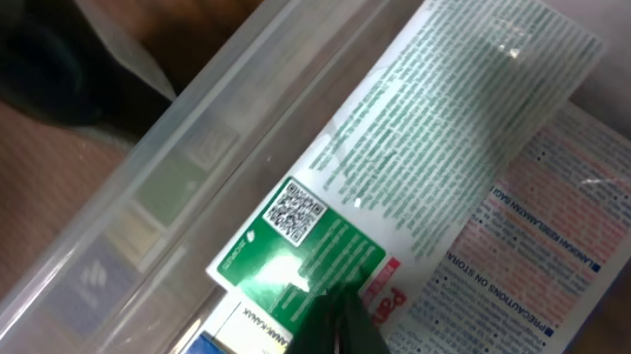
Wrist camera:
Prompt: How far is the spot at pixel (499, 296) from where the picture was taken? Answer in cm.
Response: 10.6 centimeters

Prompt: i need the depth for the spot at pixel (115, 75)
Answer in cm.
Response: 11.7 centimeters

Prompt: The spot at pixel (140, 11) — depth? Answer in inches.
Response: 7.0 inches

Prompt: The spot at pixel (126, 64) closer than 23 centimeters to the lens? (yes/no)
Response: Yes

